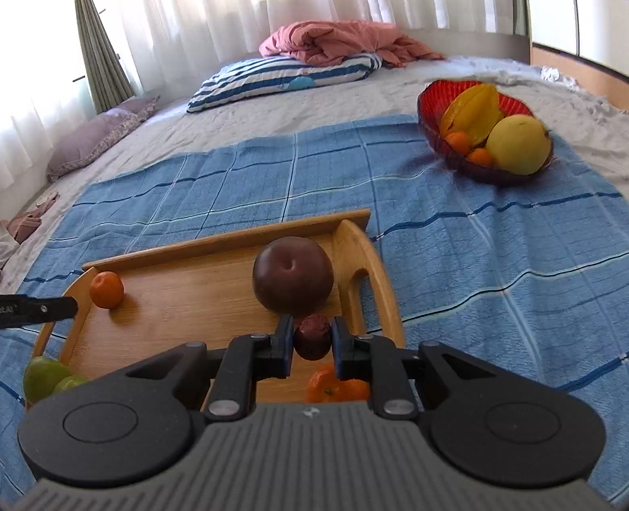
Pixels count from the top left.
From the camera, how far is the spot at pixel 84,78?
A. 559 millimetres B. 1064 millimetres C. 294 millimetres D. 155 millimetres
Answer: B
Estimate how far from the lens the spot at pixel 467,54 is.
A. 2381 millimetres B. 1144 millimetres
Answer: B
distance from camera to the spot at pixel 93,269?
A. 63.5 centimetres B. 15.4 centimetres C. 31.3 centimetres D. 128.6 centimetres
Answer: C
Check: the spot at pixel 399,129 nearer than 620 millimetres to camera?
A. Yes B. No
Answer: A
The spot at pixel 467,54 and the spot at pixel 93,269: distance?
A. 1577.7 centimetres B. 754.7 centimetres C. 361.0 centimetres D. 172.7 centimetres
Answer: D
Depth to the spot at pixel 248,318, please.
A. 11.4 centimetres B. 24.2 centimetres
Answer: B
